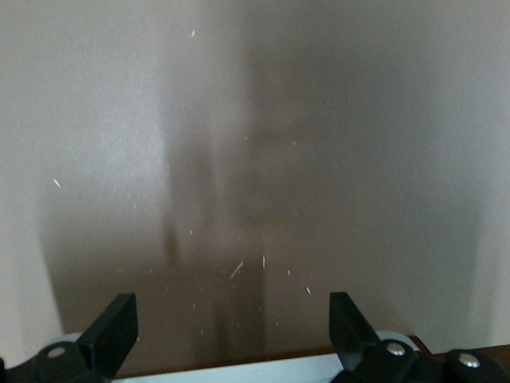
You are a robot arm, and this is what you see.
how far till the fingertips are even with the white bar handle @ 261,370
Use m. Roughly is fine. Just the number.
0.11
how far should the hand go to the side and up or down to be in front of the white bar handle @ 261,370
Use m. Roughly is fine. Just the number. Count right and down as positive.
(0.02, 0.11)
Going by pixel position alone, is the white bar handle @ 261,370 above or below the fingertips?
below
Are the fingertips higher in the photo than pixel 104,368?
yes
